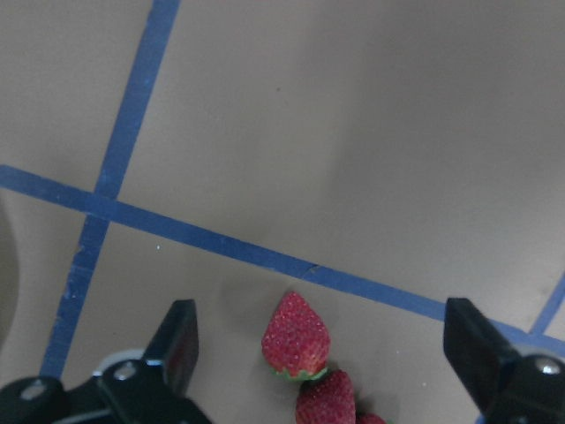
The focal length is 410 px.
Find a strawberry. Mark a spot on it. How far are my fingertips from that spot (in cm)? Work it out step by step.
Where the fingertips would meet: at (319, 311), depth ≈ 15.9 cm
Strawberry: at (295, 344), depth ≈ 18.5 cm
Ahead = object depth - fingertip depth = 18.5 - 15.9 = 2.6 cm
Right of the fingertips ≈ -0.9 cm
Down from the fingertips ≈ 2.1 cm
Total distance = √(ahead² + right² + down²) = √(2.6² + (-0.9)² + 2.1²) = 3.5 cm
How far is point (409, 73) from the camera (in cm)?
18.0
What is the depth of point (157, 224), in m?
0.182
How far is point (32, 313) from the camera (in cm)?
18.6
